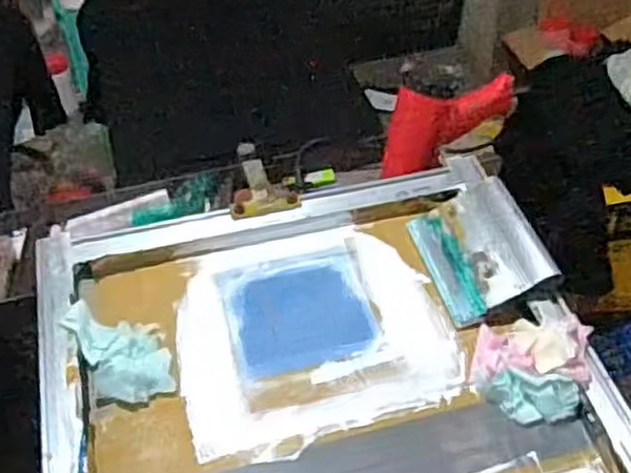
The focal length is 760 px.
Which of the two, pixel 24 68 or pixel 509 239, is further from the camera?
pixel 24 68

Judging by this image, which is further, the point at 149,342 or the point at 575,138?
the point at 575,138

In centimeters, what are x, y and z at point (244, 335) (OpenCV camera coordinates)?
(-7.5, 10.6, 80.9)

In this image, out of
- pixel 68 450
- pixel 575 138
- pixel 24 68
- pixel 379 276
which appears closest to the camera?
pixel 68 450

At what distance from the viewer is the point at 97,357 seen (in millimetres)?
765

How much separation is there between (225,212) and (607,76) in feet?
3.910

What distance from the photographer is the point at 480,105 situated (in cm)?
102.3

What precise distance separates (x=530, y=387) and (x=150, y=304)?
1.332ft

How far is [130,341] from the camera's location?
0.780m

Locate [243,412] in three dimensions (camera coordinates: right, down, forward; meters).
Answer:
(-0.070, 0.172, 0.744)

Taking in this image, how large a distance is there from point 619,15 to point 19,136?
2016 mm

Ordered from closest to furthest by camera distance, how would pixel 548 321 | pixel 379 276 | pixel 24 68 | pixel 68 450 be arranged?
pixel 68 450 → pixel 548 321 → pixel 379 276 → pixel 24 68

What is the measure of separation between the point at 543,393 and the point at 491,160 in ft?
4.360

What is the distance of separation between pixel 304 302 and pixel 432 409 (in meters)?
0.186

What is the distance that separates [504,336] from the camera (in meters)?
0.771

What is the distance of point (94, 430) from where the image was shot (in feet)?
2.364

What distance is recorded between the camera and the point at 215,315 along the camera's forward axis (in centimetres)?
82.3

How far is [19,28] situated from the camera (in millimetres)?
1498

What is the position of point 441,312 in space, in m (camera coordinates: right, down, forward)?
(0.135, 0.082, 0.820)

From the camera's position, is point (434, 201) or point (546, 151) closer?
point (434, 201)

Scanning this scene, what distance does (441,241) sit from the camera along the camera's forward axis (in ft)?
2.834

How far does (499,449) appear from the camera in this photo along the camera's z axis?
28.89 inches

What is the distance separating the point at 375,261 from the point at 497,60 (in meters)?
2.041
